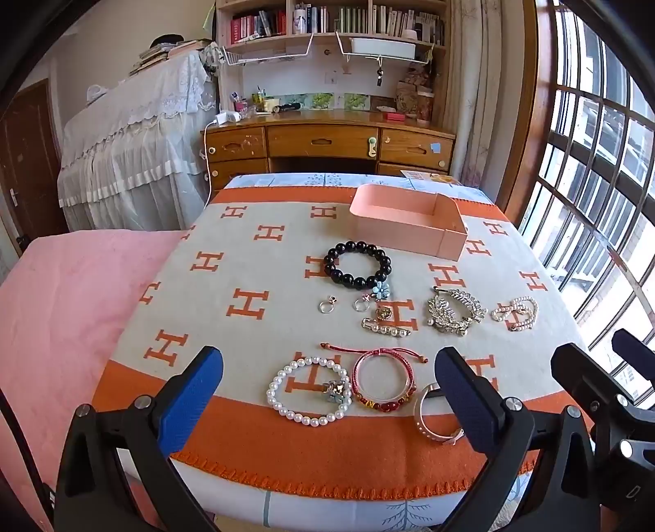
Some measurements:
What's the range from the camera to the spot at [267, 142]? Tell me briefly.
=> About 0.998 meters.
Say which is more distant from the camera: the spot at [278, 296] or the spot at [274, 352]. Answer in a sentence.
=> It would be the spot at [278, 296].
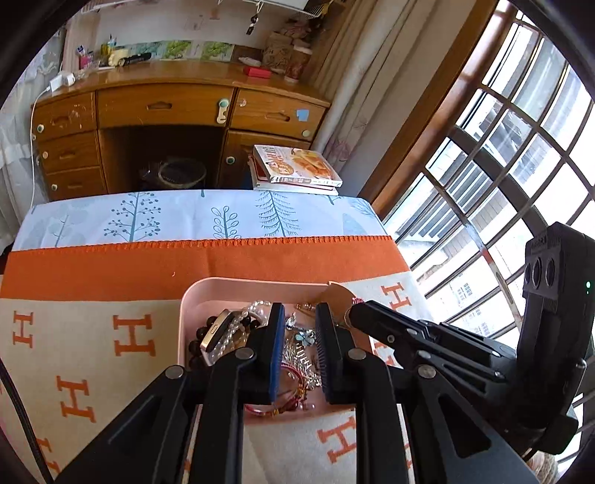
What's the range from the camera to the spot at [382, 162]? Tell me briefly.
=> About 0.719 meters.
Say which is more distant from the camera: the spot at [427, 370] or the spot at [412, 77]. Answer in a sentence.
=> It would be the spot at [412, 77].
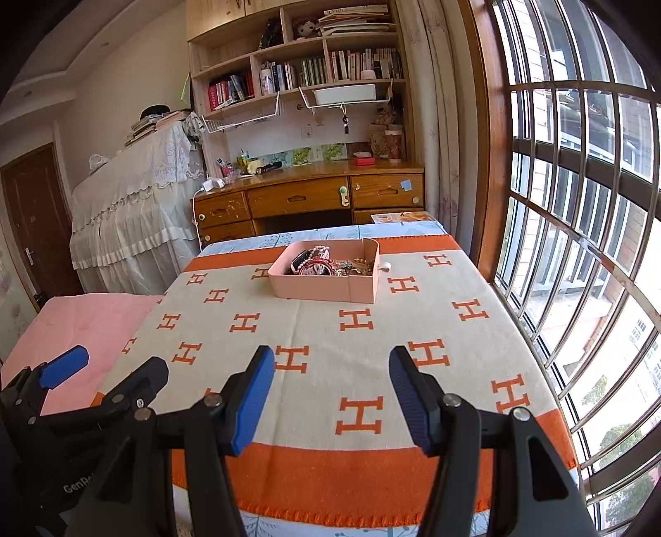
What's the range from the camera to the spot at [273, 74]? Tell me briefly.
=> About 1.035 meters.
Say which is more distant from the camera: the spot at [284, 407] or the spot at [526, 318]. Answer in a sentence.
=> It would be the spot at [526, 318].
